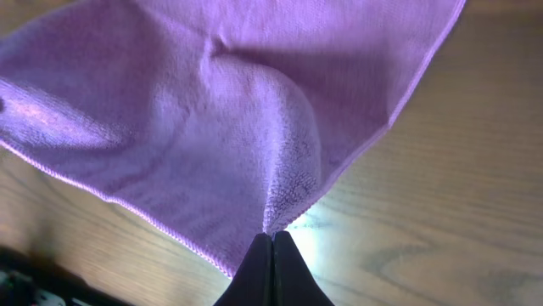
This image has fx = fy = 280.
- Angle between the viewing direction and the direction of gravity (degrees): 23 degrees
